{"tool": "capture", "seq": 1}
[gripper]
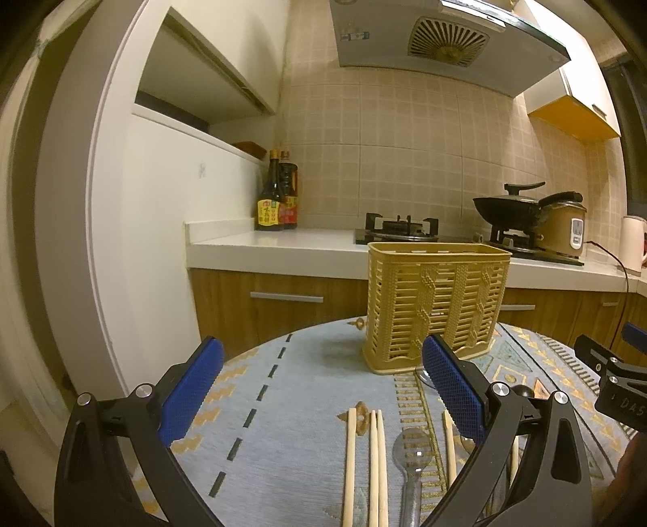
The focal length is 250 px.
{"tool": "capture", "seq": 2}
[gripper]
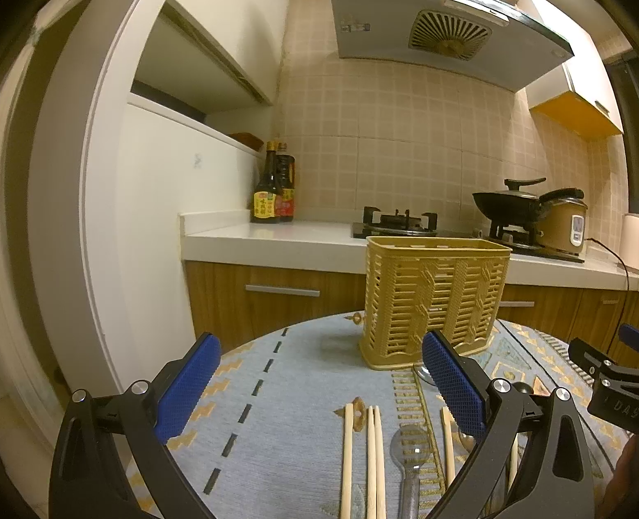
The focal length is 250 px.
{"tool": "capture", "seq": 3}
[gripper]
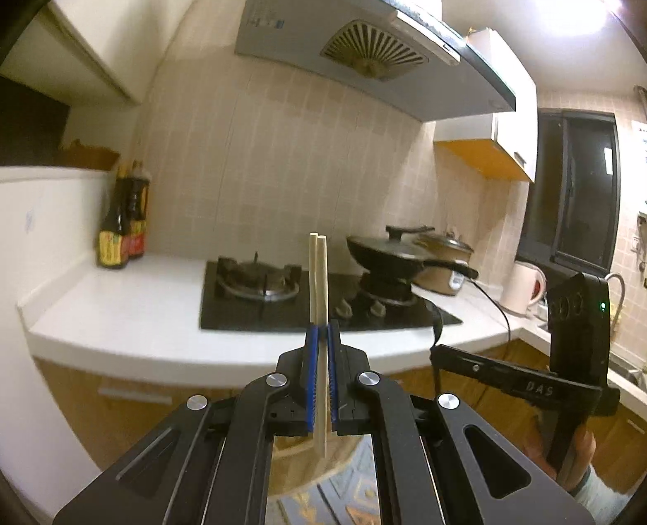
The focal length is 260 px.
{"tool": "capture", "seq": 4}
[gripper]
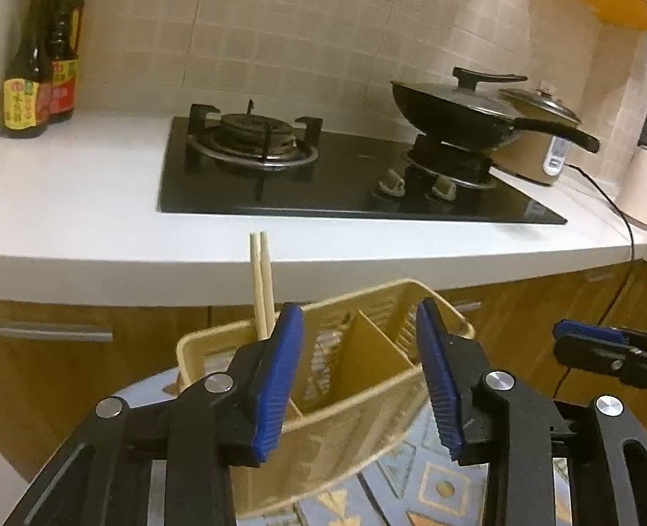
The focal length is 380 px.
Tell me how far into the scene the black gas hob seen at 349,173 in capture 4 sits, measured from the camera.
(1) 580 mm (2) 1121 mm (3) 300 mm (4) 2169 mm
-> 1
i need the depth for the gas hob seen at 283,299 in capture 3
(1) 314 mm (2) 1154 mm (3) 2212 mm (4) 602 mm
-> 4
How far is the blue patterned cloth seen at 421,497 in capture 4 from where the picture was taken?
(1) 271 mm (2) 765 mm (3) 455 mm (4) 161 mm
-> 1
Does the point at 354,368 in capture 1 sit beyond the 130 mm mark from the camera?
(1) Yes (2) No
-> 1
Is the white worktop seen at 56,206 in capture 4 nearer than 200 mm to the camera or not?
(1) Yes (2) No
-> 2
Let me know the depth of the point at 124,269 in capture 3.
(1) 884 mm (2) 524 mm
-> 2
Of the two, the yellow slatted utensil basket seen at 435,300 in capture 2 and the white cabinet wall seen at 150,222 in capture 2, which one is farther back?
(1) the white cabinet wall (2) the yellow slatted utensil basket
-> 1
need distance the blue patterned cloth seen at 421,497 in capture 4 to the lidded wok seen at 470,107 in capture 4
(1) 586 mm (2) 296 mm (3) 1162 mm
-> 1
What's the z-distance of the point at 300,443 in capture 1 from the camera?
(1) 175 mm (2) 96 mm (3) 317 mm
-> 1
